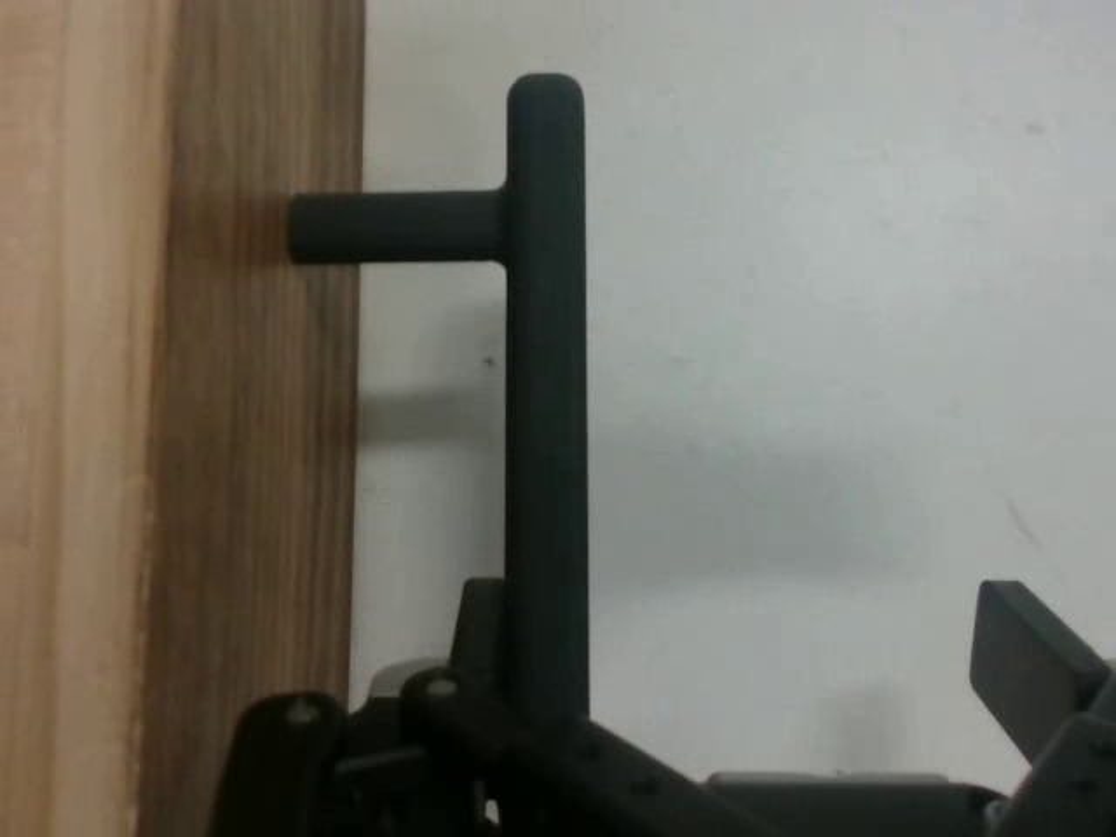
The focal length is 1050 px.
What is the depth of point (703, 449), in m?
0.258
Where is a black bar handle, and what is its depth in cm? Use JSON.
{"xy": [546, 403], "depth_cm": 15.1}
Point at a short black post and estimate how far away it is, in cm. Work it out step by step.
Position in the image: (393, 227)
Endpoints: (395, 192), (396, 261)
Size in the image = √((396 - 395)² + (261 - 192)²) = 69 px
Real size ≈ 1.1 cm
Depth = focal length × real size / size in the image = 1050 × 1.1 / 69 = 16.7 cm
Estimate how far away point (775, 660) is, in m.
0.249
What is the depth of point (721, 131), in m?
0.270
